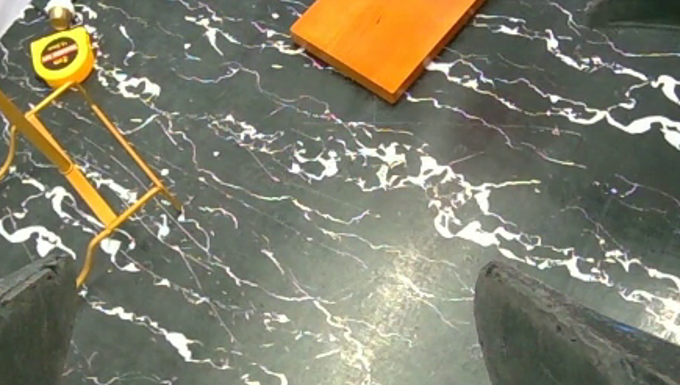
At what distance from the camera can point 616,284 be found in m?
0.521

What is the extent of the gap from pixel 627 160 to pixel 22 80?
1.845 feet

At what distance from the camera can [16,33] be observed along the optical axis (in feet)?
2.227

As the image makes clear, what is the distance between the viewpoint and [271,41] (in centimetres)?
64.3

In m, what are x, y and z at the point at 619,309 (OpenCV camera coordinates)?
(0.204, 0.086, 0.514)

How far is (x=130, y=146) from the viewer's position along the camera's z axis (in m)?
0.609

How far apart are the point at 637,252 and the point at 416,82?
22.7 cm

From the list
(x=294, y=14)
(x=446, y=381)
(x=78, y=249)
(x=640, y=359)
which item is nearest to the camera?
(x=640, y=359)

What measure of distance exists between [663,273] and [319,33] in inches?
13.50

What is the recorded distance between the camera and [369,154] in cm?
58.4

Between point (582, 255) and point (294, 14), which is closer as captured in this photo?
point (582, 255)

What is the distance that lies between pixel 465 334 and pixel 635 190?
0.587 feet

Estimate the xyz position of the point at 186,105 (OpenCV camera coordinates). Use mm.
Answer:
(-144, -81, 621)

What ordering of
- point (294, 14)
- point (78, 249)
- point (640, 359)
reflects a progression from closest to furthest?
point (640, 359) < point (78, 249) < point (294, 14)

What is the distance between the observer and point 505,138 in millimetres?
579

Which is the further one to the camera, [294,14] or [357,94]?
[294,14]

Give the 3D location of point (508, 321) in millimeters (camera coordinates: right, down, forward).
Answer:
(32, 25, 132)

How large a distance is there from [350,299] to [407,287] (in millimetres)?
45

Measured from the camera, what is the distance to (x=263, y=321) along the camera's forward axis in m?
0.531

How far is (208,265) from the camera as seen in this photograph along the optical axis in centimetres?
55.5

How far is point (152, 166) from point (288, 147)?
12.5 cm

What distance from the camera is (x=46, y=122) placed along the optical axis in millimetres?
630
